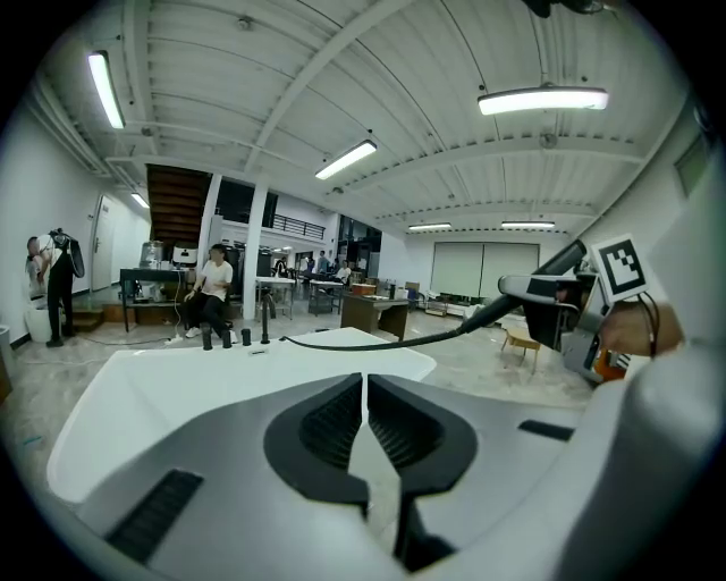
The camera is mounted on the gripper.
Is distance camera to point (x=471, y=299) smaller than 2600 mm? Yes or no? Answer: no
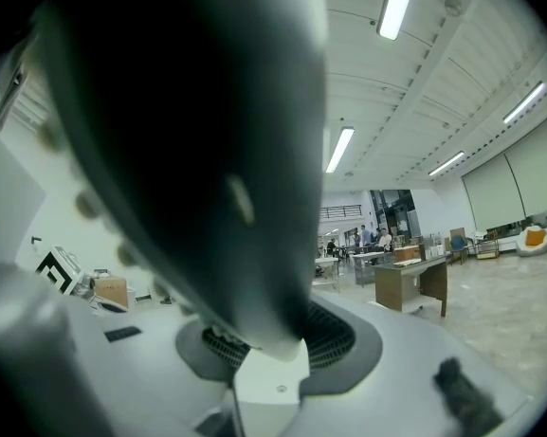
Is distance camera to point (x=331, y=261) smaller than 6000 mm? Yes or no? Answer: yes
